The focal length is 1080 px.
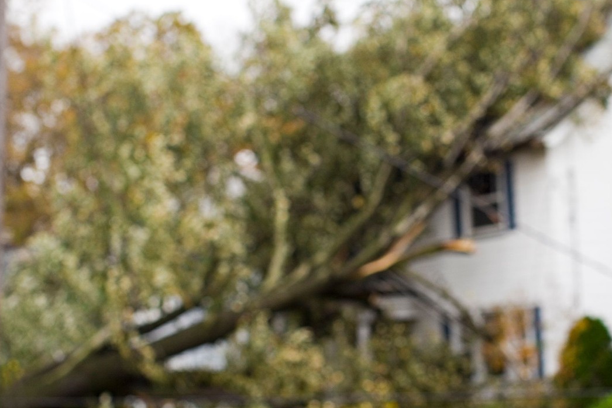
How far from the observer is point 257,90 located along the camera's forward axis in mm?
16964

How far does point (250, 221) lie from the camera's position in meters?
17.9

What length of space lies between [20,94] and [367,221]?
11.8 metres

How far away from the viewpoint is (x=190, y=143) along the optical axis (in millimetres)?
16445

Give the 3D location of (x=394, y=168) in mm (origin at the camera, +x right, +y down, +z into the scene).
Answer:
(1481, -601, 18028)

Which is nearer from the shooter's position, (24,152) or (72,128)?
(72,128)

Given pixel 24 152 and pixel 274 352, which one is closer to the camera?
pixel 274 352

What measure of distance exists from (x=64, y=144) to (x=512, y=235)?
11974mm

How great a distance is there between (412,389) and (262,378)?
3.25 metres

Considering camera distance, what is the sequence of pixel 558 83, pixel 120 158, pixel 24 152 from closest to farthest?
pixel 120 158, pixel 558 83, pixel 24 152

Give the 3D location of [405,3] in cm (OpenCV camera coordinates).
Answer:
(162, -326, 1763)

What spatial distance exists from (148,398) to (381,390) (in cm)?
356

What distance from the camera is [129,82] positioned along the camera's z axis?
1587 centimetres

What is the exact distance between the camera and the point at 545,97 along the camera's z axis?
62.4 feet

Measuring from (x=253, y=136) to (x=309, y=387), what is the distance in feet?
13.3

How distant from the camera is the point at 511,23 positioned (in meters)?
17.7

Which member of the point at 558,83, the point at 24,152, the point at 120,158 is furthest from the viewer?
the point at 24,152

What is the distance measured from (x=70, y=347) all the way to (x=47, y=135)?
13.2 metres

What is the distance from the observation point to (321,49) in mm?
17268

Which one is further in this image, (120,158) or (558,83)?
(558,83)

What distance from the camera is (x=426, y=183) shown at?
18.3m

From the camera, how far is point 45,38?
16.6 meters

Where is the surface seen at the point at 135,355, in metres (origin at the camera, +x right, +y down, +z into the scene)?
(-2.35, 2.10, 15.12)
